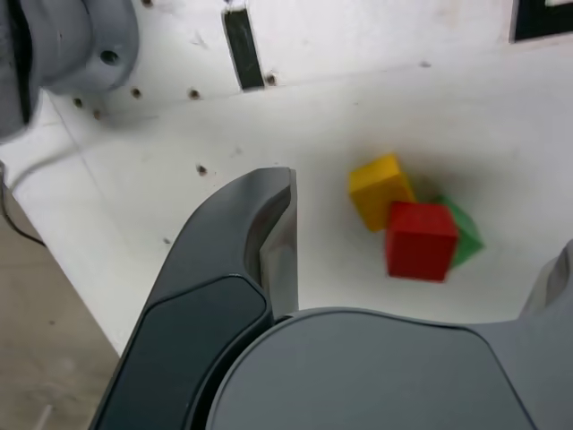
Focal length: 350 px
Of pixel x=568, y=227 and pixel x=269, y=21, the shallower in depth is pixel x=269, y=21.
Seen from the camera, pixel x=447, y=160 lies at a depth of 26.6cm.
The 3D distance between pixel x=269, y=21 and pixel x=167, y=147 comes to 13.6cm.
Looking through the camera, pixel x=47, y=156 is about 34.0cm away.
